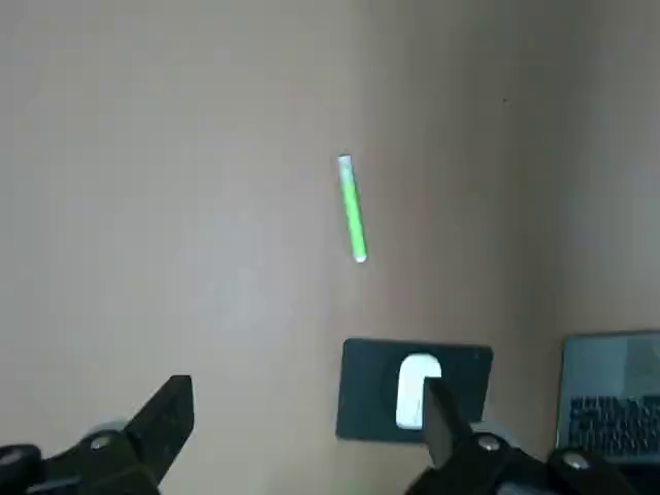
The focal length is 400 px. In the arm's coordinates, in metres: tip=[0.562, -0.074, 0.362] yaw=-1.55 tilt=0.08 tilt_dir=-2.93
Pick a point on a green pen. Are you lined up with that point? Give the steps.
Green pen: at (354, 208)
Going straight down, the gripper lands at: (325, 235)
Error right in the picture ≈ 0.036 m
Error up in the picture ≈ 0.033 m
Picture right, in the arm's axes = (cos(yaw), sin(yaw)) = (cos(-1.55), sin(-1.55)) = (0.021, -1.000)
Picture up, in the arm's axes = (-sin(yaw), cos(yaw)) = (1.000, 0.021)
Move = error right × picture right + error up × picture up = 0.036 × (0.021, -1.000) + 0.033 × (1.000, 0.021) = (0.034, -0.035) m
New position = tip + move = (0.562, -0.074) + (0.034, -0.035) = (0.596, -0.109) m
Length of the move = √(0.034² + (-0.035)²) = 0.049 m
Lined up (within 0.02 m)? 0.049 ≥ 0.02, so no
